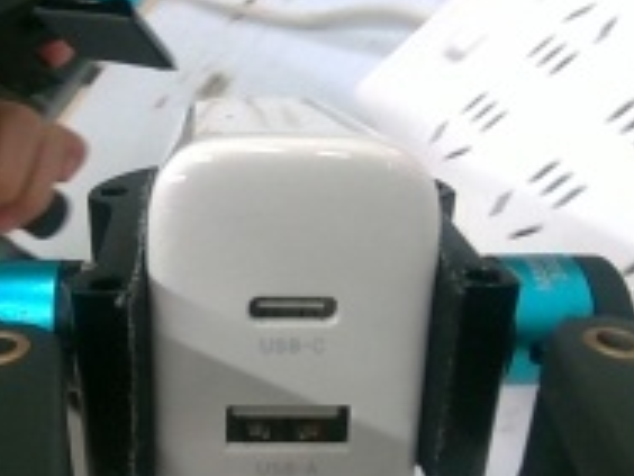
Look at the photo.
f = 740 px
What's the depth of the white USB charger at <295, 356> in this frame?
about 0.091 m
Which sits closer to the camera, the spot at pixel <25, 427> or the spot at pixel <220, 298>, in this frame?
the spot at pixel <25, 427>
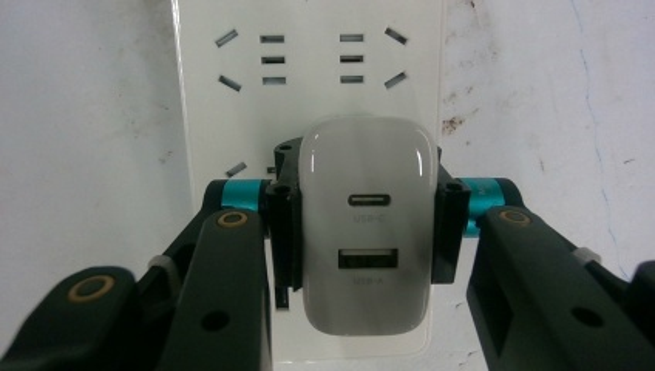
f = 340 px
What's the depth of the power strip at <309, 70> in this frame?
about 0.108 m
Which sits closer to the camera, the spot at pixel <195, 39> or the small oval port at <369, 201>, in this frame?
the small oval port at <369, 201>
